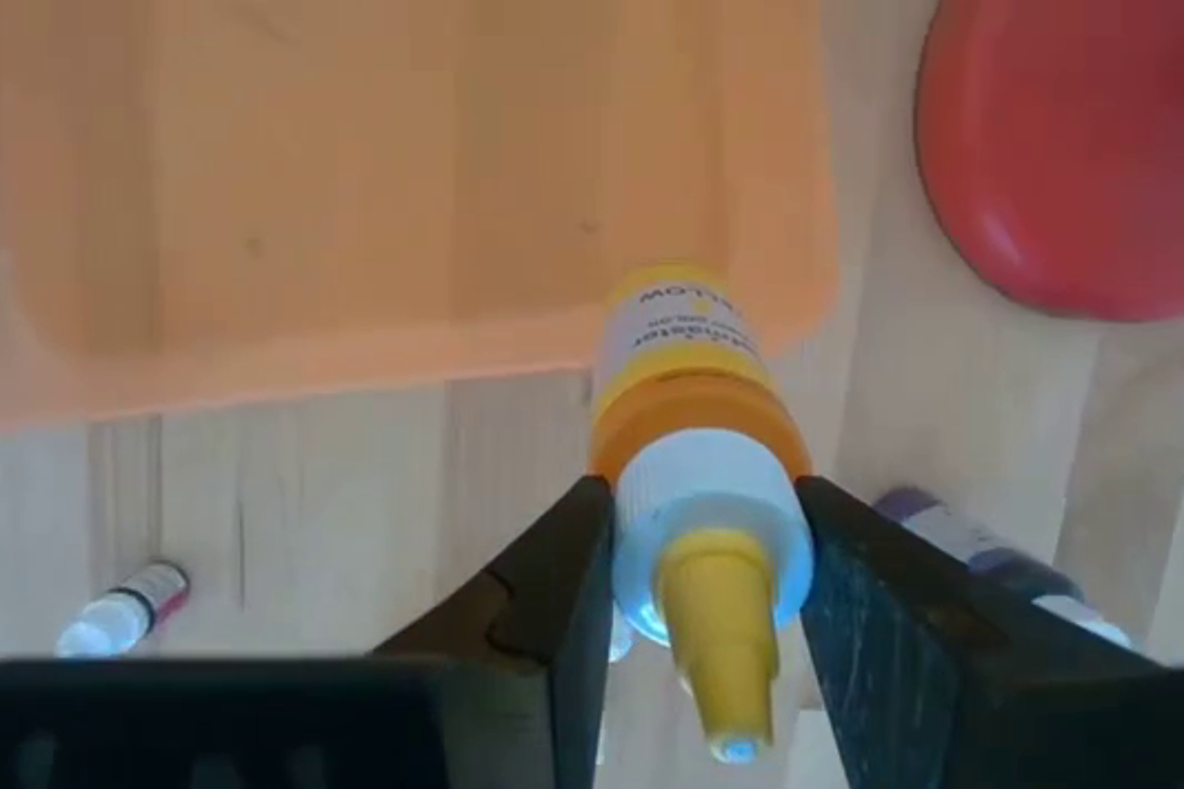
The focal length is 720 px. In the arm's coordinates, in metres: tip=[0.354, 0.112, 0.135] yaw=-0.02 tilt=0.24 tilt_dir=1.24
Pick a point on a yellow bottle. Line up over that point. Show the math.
Yellow bottle: at (685, 354)
Going straight down, the gripper lands at: (692, 522)
Gap right in the image ≈ 0.001 m
Gap up in the image ≈ 0.025 m
Image right, in the arm's axes = (cos(yaw), sin(yaw)) = (cos(-0.02), sin(-0.02)) = (1.000, -0.020)
Image up, in the arm's axes = (-sin(yaw), cos(yaw)) = (0.020, 1.000)
Move = gap right · image right + gap up · image up = 0.001 · (1.000, -0.020) + 0.025 · (0.020, 1.000) = (0.002, 0.025) m
New position = tip + move = (0.354, 0.112) + (0.002, 0.025) = (0.356, 0.137) m
Length of the move = √(0.002² + 0.025²) = 0.025 m
Lined up before moving (within 0.02 m)? 0.025 ≥ 0.02, so no
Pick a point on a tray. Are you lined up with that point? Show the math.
Tray: at (356, 201)
Going straight down, the gripper lands at: (692, 522)
Gap right in the image ≈ -0.086 m
Gap up in the image ≈ 0.066 m
Image right, in the arm's axes = (cos(yaw), sin(yaw)) = (cos(-0.02), sin(-0.02)) = (1.000, -0.020)
Image up, in the arm's axes = (-sin(yaw), cos(yaw)) = (0.020, 1.000)
Move = gap right · image right + gap up · image up = -0.086 · (1.000, -0.020) + 0.066 · (0.020, 1.000) = (-0.085, 0.068) m
New position = tip + move = (0.354, 0.112) + (-0.085, 0.068) = (0.269, 0.180) m
Length of the move = √((-0.085)² + 0.068²) = 0.109 m
Lined up (within 0.02 m)? 0.109 ≥ 0.02, so no
